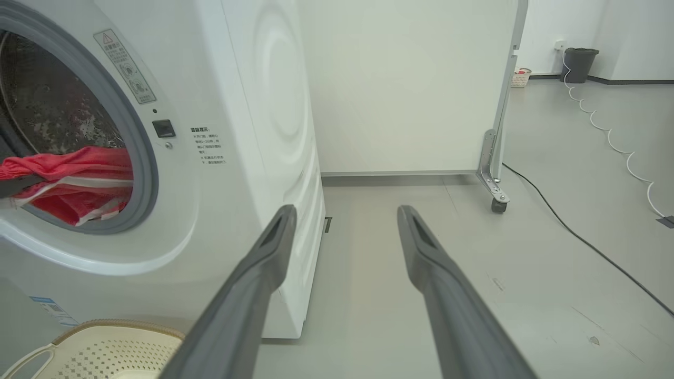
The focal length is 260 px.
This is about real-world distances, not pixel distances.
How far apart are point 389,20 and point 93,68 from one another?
0.718 m

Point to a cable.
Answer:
(579, 237)

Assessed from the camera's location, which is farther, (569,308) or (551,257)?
(551,257)

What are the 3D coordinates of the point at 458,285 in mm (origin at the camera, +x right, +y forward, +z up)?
(35, 72, -22)

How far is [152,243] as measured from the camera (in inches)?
16.60

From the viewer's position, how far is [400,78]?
31.62 inches

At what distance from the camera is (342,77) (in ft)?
2.682

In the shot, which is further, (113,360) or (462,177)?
(462,177)

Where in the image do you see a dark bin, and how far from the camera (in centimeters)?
[579,63], 228.8 centimeters

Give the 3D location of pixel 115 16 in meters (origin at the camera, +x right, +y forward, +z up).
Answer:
(-0.208, 0.238, 0.183)

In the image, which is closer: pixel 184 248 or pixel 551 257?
pixel 184 248

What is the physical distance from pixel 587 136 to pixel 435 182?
100.7 cm

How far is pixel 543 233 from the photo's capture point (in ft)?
2.481

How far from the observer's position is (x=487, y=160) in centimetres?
92.5

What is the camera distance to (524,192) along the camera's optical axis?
3.093ft

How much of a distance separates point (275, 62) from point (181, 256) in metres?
0.348

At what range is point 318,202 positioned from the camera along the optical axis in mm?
792

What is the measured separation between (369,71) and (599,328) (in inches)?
34.08

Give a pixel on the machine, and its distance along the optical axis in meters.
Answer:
(253, 132), 0.336 meters

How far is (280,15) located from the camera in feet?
1.512
